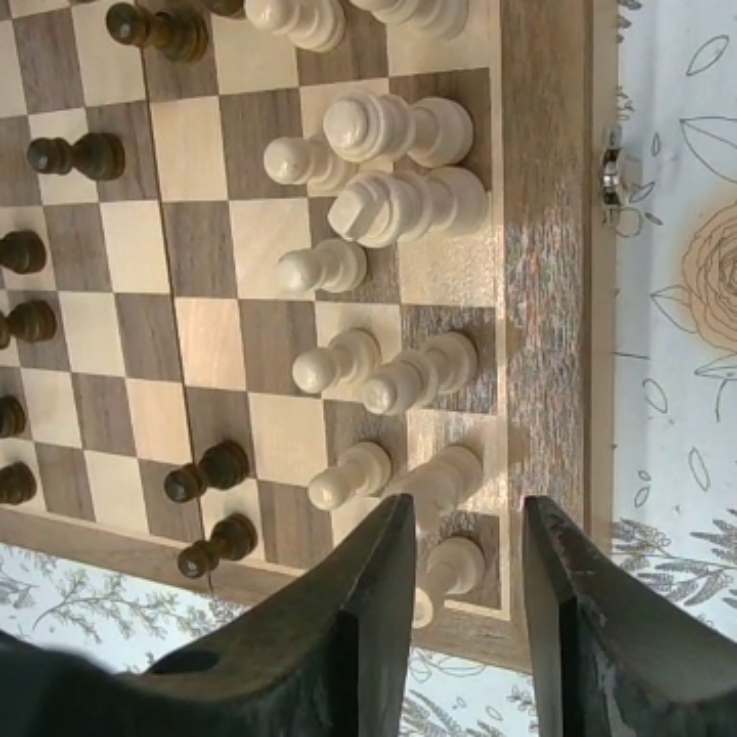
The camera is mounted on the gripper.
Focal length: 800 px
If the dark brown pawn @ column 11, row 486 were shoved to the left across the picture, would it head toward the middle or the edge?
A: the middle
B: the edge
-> B: the edge
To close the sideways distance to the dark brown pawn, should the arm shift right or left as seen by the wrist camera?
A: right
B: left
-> B: left
